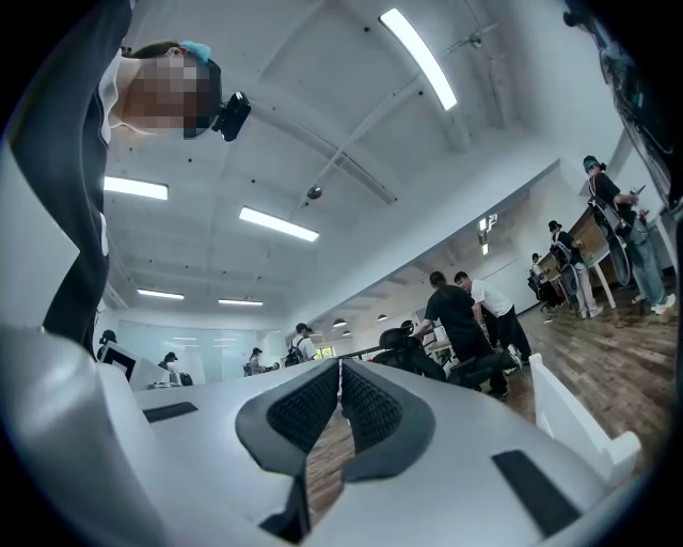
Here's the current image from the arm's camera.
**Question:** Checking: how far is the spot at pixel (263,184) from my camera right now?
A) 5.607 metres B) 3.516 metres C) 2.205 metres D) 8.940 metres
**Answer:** C

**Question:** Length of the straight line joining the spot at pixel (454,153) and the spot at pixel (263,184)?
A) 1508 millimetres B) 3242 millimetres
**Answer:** B

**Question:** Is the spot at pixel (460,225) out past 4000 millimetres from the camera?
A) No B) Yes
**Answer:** A

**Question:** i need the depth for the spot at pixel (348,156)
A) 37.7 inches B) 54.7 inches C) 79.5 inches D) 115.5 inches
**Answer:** C

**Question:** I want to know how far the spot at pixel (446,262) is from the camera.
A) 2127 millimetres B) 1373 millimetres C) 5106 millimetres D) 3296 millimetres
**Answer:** C

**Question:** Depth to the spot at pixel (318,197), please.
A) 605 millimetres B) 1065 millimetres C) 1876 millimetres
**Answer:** C

